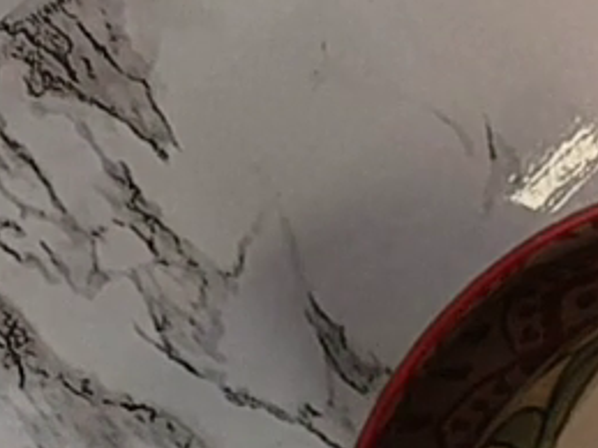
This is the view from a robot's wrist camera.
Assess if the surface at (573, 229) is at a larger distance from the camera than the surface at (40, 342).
No
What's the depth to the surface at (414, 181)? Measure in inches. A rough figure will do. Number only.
6
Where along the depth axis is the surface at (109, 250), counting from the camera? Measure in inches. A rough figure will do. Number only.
6
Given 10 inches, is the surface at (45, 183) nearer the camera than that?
Yes
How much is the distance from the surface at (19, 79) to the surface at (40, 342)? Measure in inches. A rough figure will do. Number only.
2
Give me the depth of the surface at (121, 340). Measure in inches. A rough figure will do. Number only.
6
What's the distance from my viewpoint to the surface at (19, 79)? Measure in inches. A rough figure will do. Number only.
6
